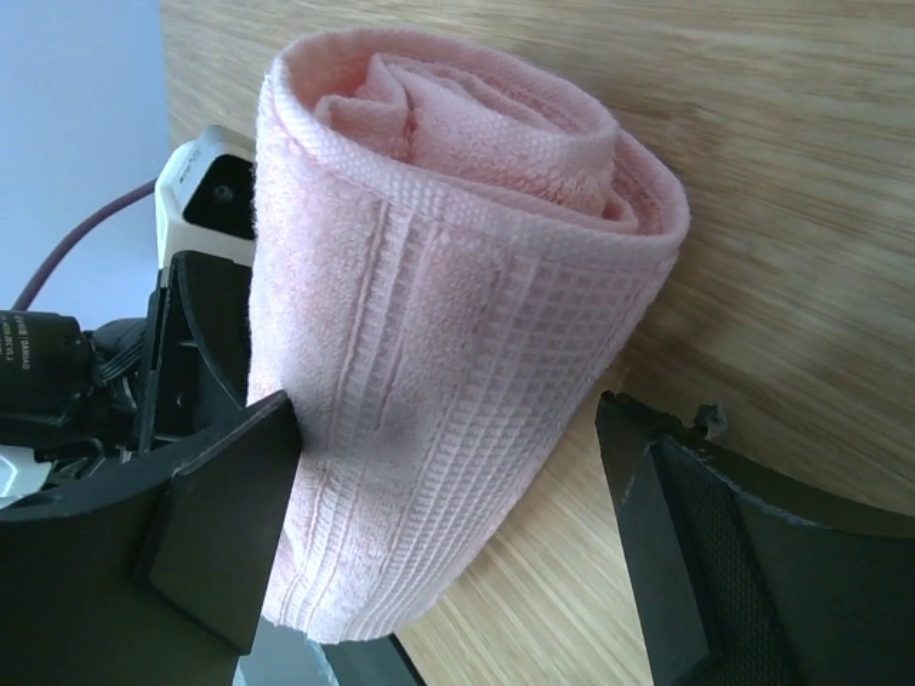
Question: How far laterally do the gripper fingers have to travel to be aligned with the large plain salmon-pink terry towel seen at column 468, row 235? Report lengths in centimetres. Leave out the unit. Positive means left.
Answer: -0.4

